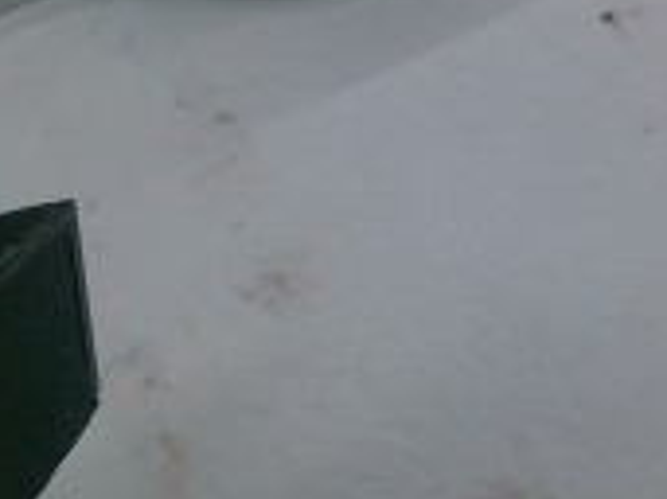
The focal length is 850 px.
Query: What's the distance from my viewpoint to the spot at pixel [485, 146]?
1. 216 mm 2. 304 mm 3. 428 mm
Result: 1.
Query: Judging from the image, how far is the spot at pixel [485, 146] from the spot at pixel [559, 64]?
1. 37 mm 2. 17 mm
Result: 1.
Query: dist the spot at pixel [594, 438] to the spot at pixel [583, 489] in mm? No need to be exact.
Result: 11 mm.
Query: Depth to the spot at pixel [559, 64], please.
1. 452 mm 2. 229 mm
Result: 2.
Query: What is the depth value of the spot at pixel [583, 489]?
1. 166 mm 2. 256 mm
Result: 1.
